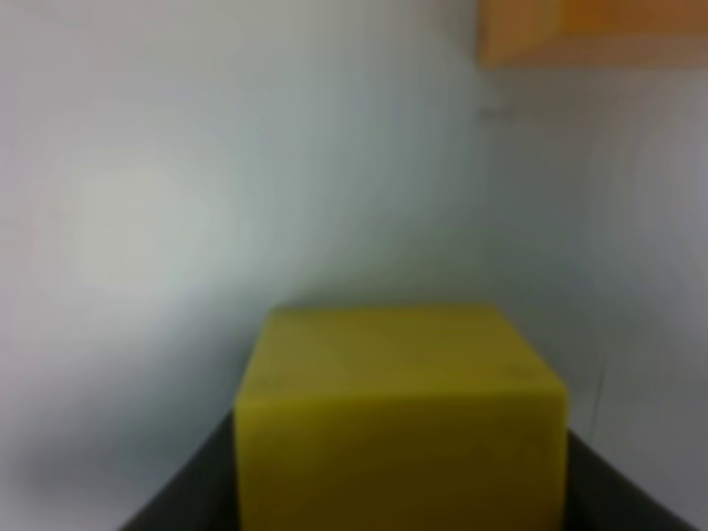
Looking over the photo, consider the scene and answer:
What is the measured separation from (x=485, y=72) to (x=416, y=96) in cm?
1.4

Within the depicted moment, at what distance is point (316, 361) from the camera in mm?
114

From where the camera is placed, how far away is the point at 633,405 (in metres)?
0.147

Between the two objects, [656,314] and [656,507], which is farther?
[656,314]

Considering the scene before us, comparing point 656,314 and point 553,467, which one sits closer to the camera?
point 553,467

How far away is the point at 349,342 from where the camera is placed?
122 mm

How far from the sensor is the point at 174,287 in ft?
0.451

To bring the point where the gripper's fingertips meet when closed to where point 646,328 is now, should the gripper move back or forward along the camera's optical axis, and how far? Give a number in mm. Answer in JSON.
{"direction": "forward", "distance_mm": 24}

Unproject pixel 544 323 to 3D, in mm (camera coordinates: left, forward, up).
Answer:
(-40, 143, -12)

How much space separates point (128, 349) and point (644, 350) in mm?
108

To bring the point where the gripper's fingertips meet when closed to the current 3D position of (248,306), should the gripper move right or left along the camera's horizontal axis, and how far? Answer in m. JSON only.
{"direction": "left", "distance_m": 0.025}

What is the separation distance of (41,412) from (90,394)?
0.035 ft

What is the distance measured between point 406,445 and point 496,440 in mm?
14

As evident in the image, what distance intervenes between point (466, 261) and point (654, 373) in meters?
0.048

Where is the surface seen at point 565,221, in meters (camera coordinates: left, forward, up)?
(-0.043, 0.139, 0.009)

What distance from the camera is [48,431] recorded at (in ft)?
0.466

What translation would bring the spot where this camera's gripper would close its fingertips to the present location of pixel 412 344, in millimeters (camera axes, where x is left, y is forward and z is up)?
(-7, 0, 16)

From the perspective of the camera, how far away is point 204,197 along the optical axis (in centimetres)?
13.4

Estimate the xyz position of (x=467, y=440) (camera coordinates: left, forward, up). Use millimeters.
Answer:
(-17, 102, -26)

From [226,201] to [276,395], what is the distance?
0.048 meters

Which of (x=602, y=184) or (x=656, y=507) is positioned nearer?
(x=656, y=507)

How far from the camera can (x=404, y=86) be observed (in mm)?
132

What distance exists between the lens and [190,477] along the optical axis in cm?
10.9

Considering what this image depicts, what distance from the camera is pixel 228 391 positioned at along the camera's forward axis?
14.3 centimetres

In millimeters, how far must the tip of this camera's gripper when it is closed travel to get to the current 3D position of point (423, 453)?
19
